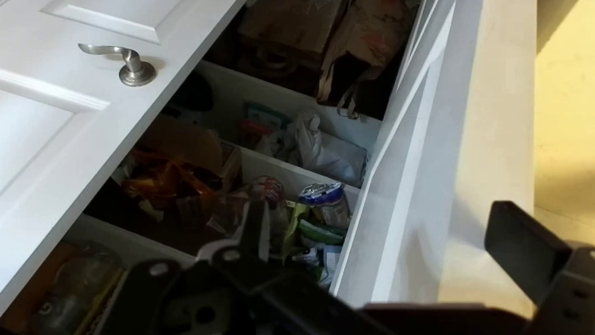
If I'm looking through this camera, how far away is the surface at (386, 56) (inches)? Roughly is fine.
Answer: ~48 in
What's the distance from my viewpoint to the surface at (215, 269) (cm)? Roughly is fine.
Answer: ~11 cm
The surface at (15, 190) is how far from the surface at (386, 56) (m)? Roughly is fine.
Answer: ~0.98 m
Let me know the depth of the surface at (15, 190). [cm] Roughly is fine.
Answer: ~65 cm
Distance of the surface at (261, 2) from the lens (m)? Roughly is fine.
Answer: ~1.55 m
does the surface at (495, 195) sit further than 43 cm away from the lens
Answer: No
